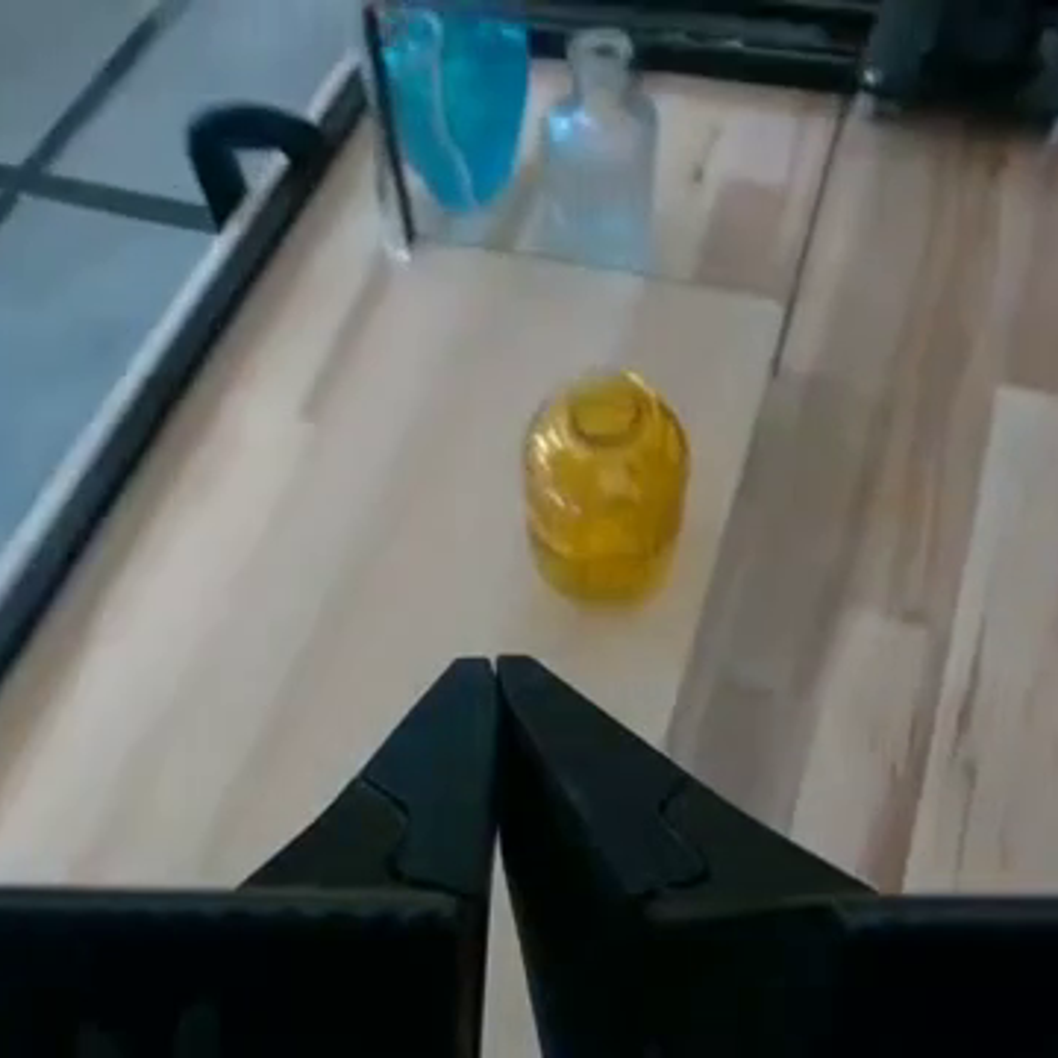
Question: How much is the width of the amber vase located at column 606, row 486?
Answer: 5.9 centimeters

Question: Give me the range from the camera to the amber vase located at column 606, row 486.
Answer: 33.8 centimeters

